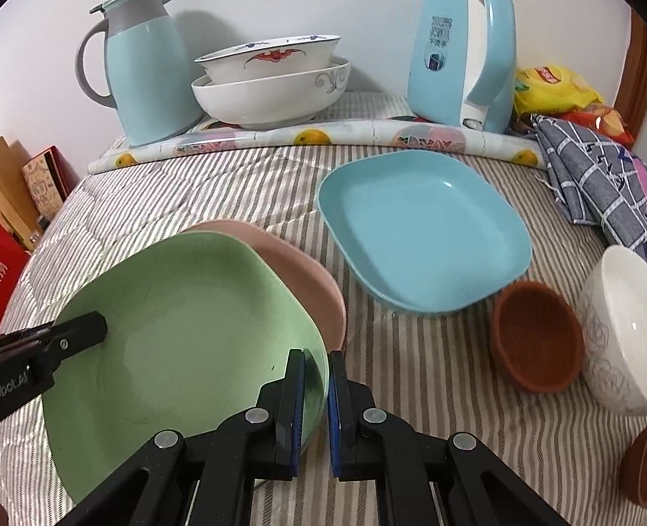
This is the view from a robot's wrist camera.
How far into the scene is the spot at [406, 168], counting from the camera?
approx. 23.5 cm
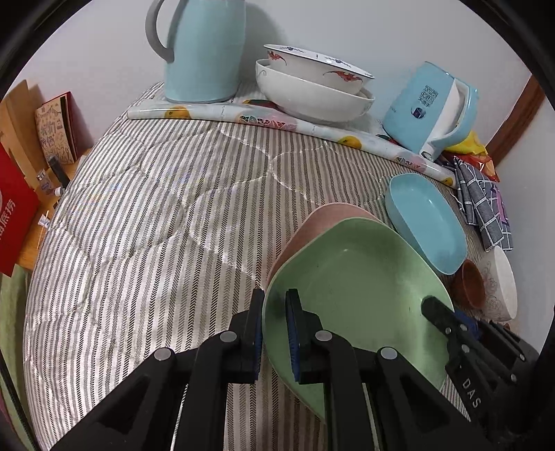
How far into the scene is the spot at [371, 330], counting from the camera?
approx. 14.0 cm
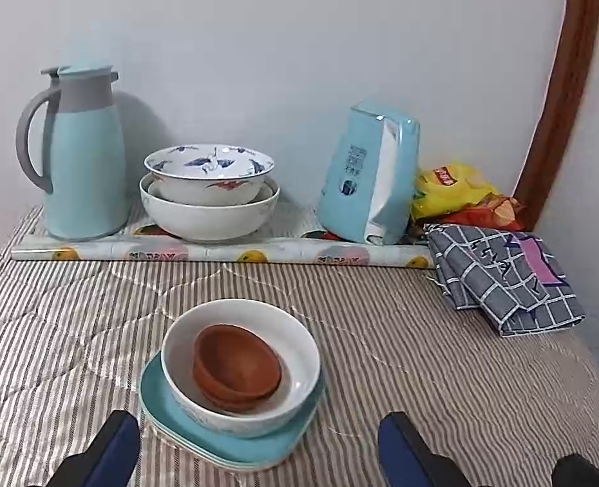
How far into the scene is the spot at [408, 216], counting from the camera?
approx. 62.4 cm
